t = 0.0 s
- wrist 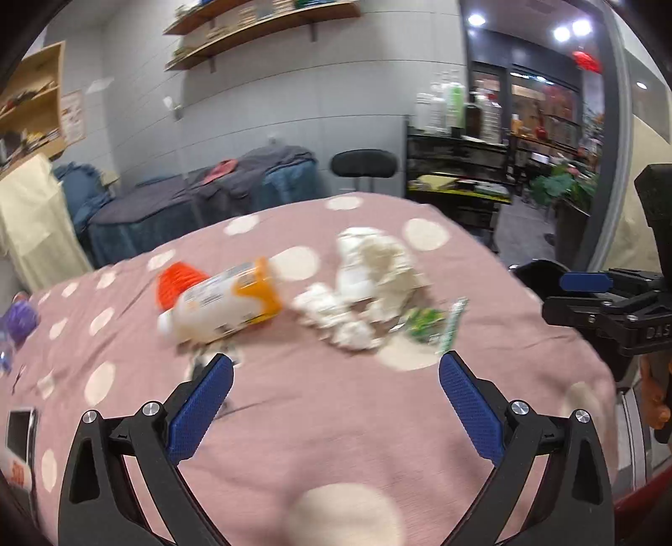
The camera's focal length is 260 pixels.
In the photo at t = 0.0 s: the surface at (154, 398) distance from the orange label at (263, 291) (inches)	6.6
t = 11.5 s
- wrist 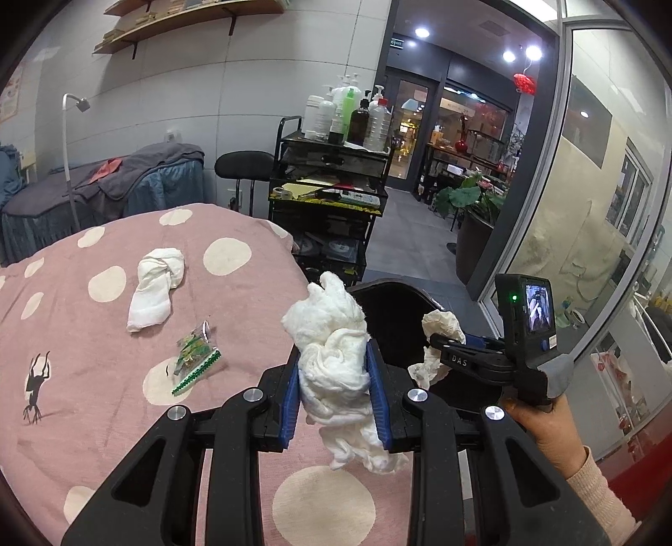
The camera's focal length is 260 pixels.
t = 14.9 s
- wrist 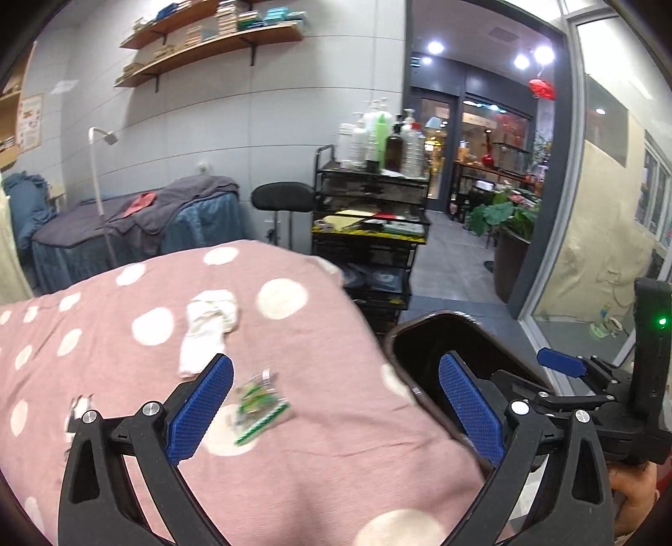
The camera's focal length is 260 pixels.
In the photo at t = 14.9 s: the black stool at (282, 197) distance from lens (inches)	41.6
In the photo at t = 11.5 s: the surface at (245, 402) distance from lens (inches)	2.8
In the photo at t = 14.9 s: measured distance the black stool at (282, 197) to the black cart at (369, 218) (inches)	20.5
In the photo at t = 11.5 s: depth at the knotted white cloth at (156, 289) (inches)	10.6
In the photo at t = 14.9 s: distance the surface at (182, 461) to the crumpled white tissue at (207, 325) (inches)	6.8
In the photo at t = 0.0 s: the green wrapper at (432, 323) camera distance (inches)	9.7
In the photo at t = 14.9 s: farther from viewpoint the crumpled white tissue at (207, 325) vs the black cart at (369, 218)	black cart
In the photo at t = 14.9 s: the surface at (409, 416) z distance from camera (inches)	8.0
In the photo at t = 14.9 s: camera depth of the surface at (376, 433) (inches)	7.2
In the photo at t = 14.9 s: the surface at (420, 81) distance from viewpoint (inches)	120.2
